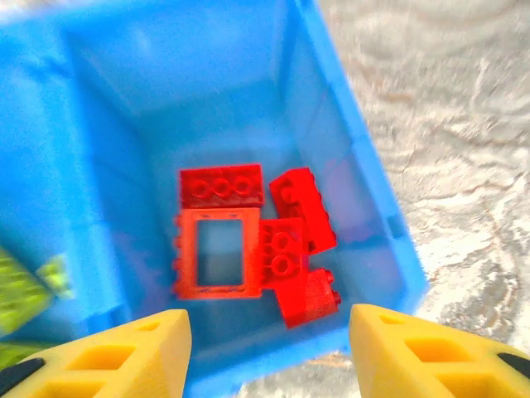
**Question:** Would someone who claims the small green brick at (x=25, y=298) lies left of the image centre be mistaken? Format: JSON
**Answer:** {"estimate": "no"}

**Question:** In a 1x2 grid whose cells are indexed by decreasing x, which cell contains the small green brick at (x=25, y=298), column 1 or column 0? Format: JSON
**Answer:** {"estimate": "column 1"}

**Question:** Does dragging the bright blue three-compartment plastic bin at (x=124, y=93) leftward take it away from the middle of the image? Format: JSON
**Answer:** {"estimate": "yes"}

